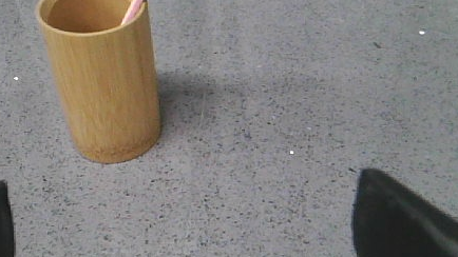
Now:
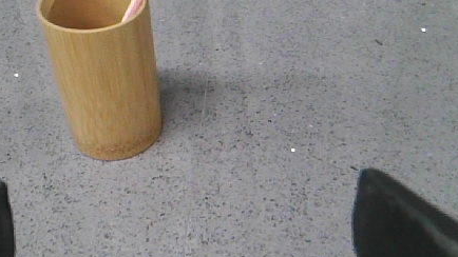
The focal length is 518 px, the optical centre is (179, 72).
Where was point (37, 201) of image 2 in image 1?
[37, 204]
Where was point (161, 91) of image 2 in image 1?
[161, 94]
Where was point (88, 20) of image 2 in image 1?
[87, 24]
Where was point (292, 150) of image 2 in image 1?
[291, 152]
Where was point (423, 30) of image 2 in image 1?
[422, 32]
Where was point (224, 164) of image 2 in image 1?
[223, 167]
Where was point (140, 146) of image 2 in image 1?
[140, 149]
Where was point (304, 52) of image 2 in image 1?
[303, 54]
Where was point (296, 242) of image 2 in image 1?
[294, 244]
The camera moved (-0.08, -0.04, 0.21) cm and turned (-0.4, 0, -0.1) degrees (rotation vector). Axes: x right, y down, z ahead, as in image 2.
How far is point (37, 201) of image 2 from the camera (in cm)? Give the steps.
In image 1: (37, 204)
Lens distortion: small
With the camera's turn undone = (37, 204) rotated by (0.4, 0, 0.1) degrees = (37, 200)
Parallax in y = 200 − 201 = -1 px, too small to triangulate
Depth ≈ 39.6 cm
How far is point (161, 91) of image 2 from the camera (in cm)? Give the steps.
In image 1: (161, 94)
Lens distortion: small
With the camera's turn undone = (161, 94) rotated by (0.4, 0, 0.1) degrees = (161, 90)
Parallax in y = 90 − 91 = -1 px, too small to triangulate
Depth ≈ 48.8 cm
